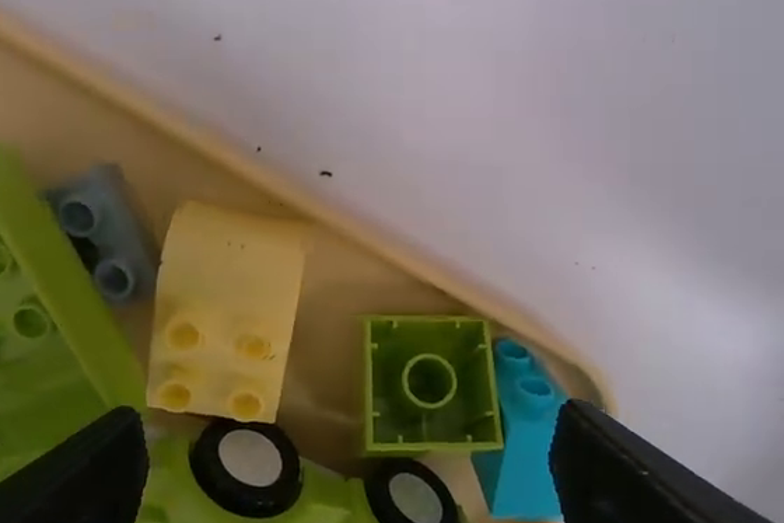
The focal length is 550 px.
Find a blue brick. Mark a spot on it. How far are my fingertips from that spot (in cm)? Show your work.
Where the fingertips would meet: pixel (350, 433), depth: about 9.5 cm
Blue brick: pixel (529, 433), depth: about 12.6 cm
Forward = object depth - fingertip depth = 12.6 - 9.5 = 3.1 cm
Right of the fingertips: about 4.2 cm
Down from the fingertips: about 1.1 cm
Straight-line distance = sqrt(forward^2 + right^2 + down^2) = sqrt(3.1^2 + 4.2^2 + 1.1^2) = 5.3 cm
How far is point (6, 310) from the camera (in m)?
0.119
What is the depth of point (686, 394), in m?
0.168
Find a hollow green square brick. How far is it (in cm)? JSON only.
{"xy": [430, 386], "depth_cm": 13.9}
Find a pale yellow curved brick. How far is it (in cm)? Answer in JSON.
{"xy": [227, 309], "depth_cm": 12.3}
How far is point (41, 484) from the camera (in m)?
0.065
